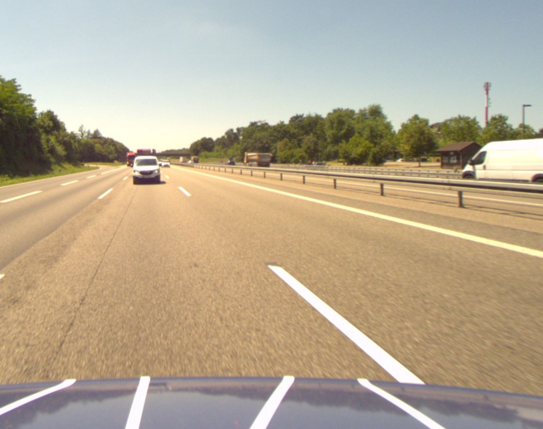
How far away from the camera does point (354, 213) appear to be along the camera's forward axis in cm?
1282

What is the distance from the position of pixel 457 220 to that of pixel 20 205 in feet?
44.6

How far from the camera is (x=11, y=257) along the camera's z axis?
6.57m

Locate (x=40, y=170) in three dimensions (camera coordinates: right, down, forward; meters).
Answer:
(-27.72, -4.99, 45.67)

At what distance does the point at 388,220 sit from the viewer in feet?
38.4

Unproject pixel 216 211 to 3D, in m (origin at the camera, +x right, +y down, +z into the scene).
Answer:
(-1.81, -0.07, 13.12)

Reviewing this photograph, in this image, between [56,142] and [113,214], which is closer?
[113,214]

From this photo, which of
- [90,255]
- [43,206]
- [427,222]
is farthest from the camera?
[43,206]

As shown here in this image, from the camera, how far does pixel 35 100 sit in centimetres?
4914

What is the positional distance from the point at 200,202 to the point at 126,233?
6.35 metres

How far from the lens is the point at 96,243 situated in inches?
315

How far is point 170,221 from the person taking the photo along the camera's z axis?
10997 millimetres

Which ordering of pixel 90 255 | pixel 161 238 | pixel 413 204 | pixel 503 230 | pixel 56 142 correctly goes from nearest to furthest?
1. pixel 90 255
2. pixel 161 238
3. pixel 503 230
4. pixel 413 204
5. pixel 56 142

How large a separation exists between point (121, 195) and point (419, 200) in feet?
38.6

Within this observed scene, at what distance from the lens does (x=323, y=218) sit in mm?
11829

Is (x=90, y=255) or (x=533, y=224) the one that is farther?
(x=533, y=224)

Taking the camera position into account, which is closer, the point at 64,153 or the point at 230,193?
the point at 230,193

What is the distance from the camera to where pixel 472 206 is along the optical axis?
15.4 meters

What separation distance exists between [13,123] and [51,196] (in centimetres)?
2824

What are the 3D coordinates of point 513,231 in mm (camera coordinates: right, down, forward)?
(4455, 250, 10310)

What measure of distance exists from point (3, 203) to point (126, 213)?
6652 mm

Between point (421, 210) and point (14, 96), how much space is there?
40.5m

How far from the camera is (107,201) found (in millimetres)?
16050
